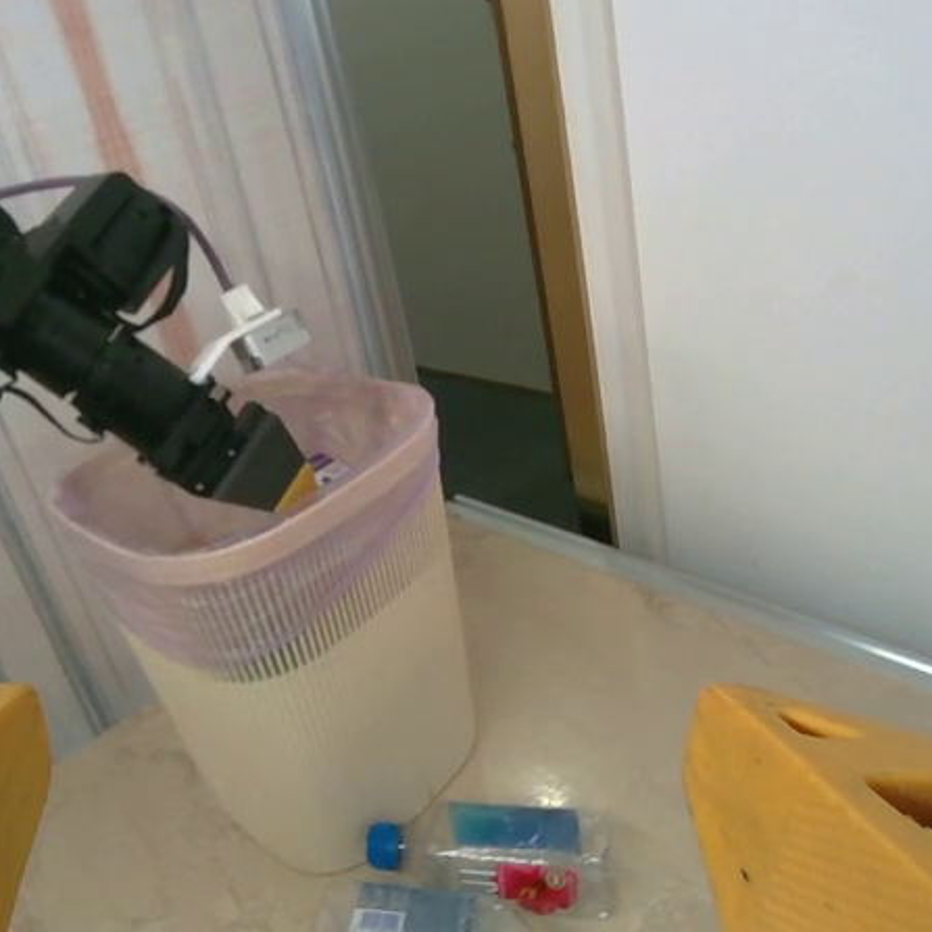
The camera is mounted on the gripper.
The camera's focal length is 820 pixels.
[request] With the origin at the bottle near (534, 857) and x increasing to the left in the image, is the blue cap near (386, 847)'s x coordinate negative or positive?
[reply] positive
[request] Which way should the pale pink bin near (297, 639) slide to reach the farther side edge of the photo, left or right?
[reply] right
